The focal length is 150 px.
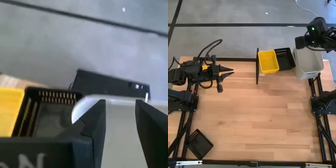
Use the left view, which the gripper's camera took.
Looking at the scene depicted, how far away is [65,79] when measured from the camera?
57.57 inches

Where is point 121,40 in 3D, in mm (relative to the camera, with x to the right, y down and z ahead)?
(421, -488, 1672)

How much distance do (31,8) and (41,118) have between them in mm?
1888

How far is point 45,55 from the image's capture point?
62.23 inches

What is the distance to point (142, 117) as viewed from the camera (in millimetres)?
83

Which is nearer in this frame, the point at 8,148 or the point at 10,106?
the point at 8,148

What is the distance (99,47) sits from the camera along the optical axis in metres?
1.629

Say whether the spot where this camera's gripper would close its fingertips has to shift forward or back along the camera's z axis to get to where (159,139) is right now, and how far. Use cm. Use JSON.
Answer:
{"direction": "back", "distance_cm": 4.3}

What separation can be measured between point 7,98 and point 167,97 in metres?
1.422

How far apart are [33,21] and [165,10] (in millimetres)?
1686

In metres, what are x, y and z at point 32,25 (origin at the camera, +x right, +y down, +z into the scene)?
(-0.565, -0.656, 1.759)

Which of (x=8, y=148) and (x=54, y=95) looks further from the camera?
(x=54, y=95)

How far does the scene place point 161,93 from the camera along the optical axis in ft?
4.544

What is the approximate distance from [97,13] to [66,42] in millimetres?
600

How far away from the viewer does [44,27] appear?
1.742 metres

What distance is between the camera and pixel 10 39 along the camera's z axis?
1.665 m

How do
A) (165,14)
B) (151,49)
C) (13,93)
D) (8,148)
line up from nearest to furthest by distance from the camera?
1. (8,148)
2. (13,93)
3. (151,49)
4. (165,14)

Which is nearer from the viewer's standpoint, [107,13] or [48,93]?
[48,93]

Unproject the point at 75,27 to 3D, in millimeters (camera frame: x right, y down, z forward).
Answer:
(-88, -642, 1751)

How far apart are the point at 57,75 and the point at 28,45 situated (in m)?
0.476

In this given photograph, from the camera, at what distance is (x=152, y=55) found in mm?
1584

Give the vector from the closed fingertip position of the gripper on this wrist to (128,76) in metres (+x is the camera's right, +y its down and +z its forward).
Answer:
(0.423, -0.091, 1.368)

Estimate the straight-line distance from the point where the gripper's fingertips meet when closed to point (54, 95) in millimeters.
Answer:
214

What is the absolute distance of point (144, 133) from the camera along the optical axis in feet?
0.264

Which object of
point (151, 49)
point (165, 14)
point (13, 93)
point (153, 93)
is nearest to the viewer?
point (13, 93)

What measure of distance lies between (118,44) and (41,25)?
0.884m

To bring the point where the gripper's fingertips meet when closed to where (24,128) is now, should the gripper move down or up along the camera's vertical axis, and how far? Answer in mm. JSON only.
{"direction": "down", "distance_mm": 63}
